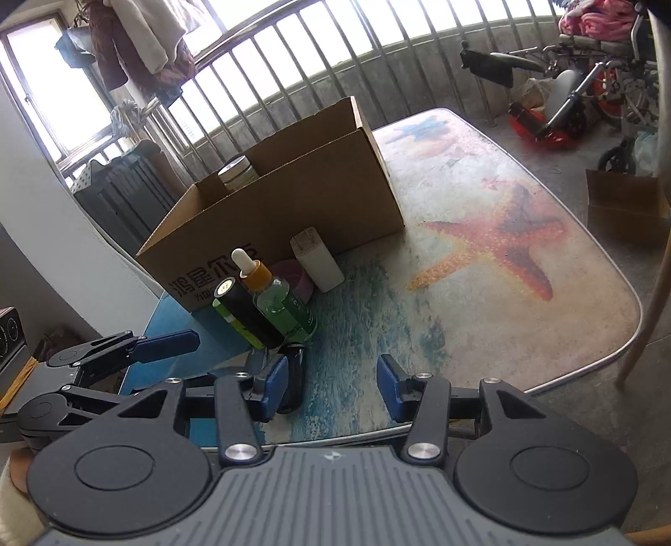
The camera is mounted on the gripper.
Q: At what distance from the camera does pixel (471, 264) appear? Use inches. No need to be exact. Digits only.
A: 9
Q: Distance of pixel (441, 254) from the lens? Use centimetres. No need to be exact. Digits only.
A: 26
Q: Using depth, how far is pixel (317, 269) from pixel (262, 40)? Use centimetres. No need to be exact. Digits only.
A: 184
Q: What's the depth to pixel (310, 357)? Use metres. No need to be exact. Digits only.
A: 0.25
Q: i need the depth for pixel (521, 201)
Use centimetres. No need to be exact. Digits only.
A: 25
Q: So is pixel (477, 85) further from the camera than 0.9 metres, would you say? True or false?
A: True.
